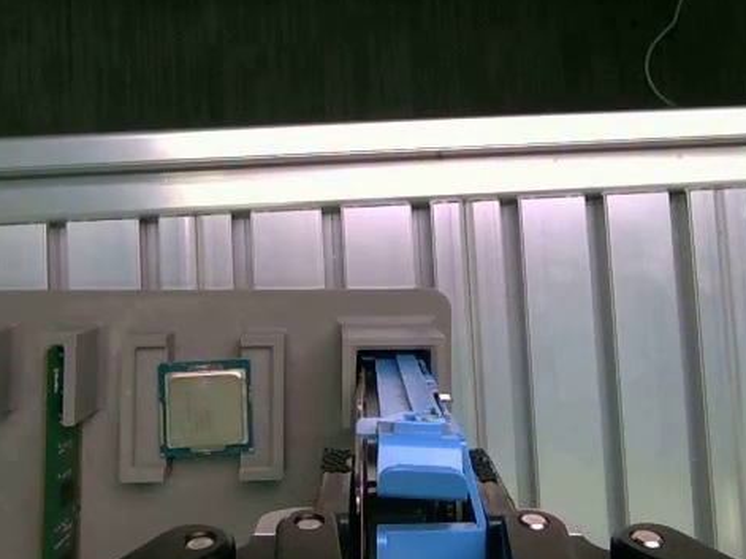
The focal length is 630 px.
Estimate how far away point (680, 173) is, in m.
0.289
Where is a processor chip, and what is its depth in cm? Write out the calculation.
Pixel: (205, 393)
Edges: (203, 361), (207, 454)
Apparent size = sqrt((207 - 203)^2 + (454 - 361)^2) = 93 px
Real size ≈ 3.7 cm
Distance = focal length * real size / apparent size = 630 * 3.7 / 93 = 25.1 cm
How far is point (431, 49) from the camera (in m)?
1.129
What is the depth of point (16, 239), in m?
0.267
